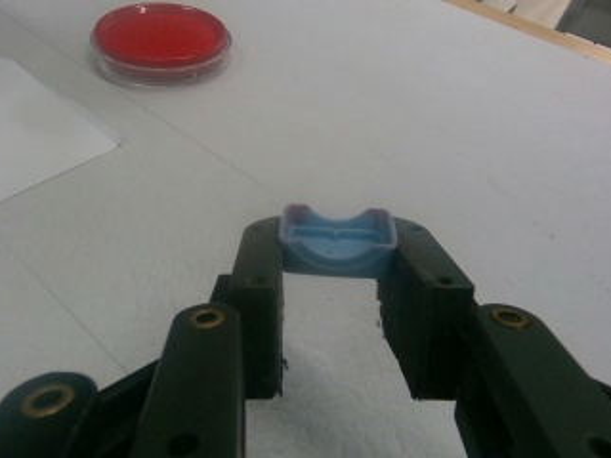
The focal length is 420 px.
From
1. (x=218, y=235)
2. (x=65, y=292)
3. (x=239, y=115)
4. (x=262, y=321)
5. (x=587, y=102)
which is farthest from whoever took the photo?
(x=587, y=102)

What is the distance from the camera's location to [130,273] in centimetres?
14.8

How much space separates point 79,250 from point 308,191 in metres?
0.097

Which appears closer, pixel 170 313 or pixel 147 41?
pixel 170 313

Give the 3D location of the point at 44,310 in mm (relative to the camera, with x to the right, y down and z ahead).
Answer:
(-87, 27, 135)

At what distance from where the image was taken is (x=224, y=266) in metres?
0.157

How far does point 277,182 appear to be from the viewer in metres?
0.191

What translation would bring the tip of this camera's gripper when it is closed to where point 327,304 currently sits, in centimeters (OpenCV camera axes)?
(0.2, 1.9, 3.8)

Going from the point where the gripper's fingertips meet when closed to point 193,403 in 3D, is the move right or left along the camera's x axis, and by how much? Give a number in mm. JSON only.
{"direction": "left", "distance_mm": 19}

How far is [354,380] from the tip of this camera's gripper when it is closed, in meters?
0.047

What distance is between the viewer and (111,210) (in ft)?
0.546

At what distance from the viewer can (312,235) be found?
0.268 ft

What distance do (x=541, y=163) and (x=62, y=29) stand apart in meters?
0.298

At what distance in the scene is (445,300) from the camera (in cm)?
6.9

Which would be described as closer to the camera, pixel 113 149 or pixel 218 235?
pixel 218 235

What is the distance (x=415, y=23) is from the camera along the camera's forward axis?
0.336 meters

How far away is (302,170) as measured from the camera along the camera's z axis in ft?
0.651

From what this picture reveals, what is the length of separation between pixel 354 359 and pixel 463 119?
0.174 metres

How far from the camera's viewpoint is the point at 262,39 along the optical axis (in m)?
0.282

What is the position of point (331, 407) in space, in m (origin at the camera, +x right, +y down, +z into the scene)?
(0.008, 0.055, 0.127)

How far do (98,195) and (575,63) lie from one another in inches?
13.99

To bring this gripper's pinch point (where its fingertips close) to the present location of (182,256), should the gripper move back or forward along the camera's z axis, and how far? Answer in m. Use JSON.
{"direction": "forward", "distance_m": 0.044}

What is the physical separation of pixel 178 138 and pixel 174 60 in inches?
2.09

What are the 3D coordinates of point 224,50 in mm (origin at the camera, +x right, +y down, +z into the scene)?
(-48, -105, 243)

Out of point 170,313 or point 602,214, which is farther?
point 602,214

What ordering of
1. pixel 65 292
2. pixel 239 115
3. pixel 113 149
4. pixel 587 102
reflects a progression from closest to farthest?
pixel 65 292
pixel 113 149
pixel 239 115
pixel 587 102

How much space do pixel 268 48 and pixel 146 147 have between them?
0.125 meters
